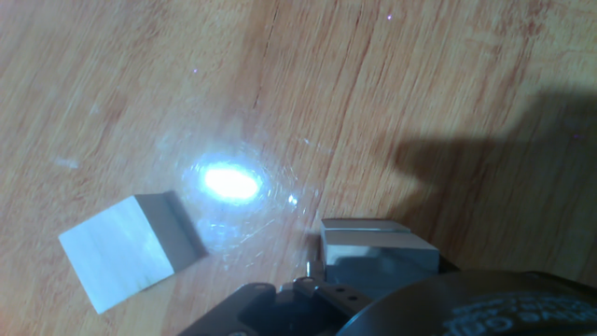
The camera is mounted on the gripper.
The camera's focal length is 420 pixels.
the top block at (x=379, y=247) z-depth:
18.6 centimeters.
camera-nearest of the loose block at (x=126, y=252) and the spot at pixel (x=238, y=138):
The loose block at (x=126, y=252).
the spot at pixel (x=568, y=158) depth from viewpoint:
28.6 centimeters.
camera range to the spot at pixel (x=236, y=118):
28.8 centimeters.
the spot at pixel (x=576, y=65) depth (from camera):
28.6 centimeters.
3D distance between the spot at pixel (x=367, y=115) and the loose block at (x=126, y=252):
17.3 centimeters.
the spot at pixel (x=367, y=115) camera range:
28.7 centimeters.
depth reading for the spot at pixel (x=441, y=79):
28.7 centimeters.
